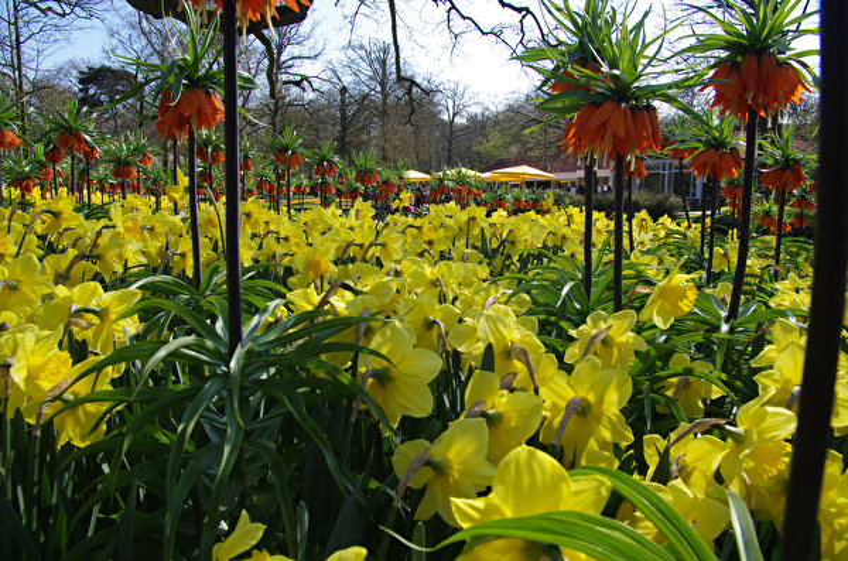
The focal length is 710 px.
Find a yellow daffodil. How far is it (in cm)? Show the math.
Pixel: (759, 455)
Edges: (759, 515), (761, 393)
Span in pixels = sqrt((761 - 759)^2 + (515 - 393)^2) = 122 px
True span: about 9.0 cm
Distance from the camera = focal length * true span / span in pixels = 710 * 9.0 / 122 = 52.4 cm
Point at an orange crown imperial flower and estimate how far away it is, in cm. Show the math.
Pixel: (755, 85)
Edges: (701, 89), (803, 81)
Span in pixels = sqrt((803 - 701)^2 + (89 - 81)^2) = 102 px
True span: about 14.7 cm
Distance from the camera = focal length * true span / span in pixels = 710 * 14.7 / 102 = 102.3 cm
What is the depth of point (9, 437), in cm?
61.2
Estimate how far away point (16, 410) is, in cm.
59.8
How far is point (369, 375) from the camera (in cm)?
58.5
